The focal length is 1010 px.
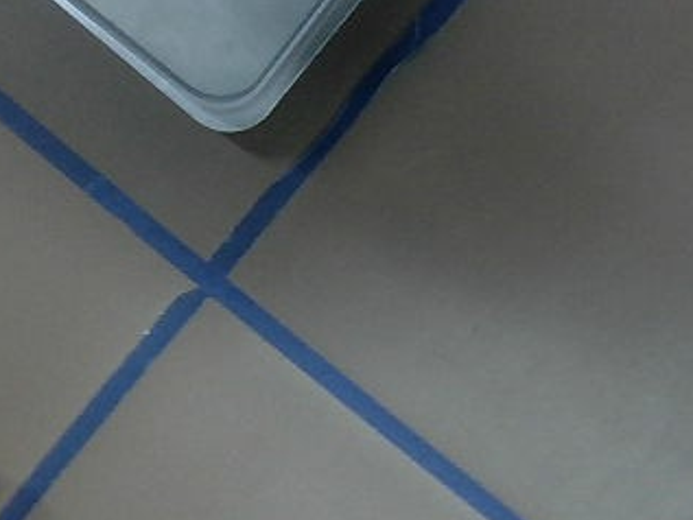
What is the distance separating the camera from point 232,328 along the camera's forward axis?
421mm

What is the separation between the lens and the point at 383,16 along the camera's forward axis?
412 millimetres

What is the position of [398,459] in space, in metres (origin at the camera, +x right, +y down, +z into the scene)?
(0.022, 0.084, 0.422)

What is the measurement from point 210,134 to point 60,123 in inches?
2.36

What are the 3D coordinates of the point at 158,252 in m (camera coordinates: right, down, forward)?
(-0.076, -0.003, 0.420)

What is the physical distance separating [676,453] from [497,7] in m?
0.199

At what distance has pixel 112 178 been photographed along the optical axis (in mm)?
419

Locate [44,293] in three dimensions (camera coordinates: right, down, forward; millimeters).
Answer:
(-123, 14, 422)

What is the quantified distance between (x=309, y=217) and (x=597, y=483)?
0.544 feet

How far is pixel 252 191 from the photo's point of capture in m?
0.418

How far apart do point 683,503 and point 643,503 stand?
0.017 m

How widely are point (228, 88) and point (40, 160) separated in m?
0.092

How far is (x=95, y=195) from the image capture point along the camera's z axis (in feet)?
1.374

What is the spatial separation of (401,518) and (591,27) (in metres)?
0.217

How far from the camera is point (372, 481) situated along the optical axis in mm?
423

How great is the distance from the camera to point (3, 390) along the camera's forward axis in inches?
16.72

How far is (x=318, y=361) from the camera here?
1.380 ft

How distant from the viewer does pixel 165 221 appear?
419 millimetres
